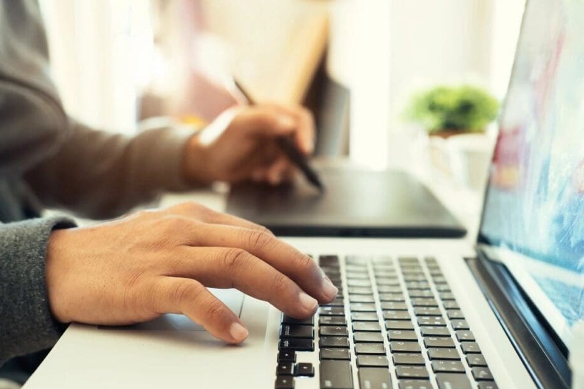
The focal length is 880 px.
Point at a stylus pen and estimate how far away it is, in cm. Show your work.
Pixel: (290, 149)
Edge pixels: (234, 79), (322, 190)
Size in pixels = sqrt((322 - 234)^2 + (190 - 79)^2) = 142 px
True size: about 12.1 cm
Distance = focal length * true size / size in pixels = 880 * 12.1 / 142 = 75.0 cm
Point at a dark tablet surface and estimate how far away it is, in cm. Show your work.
Pixel: (347, 207)
Edge pixels: (228, 201), (453, 217)
Size in pixels = sqrt((453 - 228)^2 + (217 - 201)^2) = 226 px
True size: about 17.4 cm
Distance = focal length * true size / size in pixels = 880 * 17.4 / 226 = 67.8 cm
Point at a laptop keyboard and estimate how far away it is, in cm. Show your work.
Pixel: (386, 333)
Edge pixels: (281, 323), (477, 343)
Size in pixels = sqrt((477 - 281)^2 + (343 - 323)^2) = 197 px
True size: about 10.4 cm
Distance = focal length * true size / size in pixels = 880 * 10.4 / 197 = 46.5 cm
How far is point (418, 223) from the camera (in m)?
0.633
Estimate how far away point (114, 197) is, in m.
0.828
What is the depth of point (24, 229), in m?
0.495
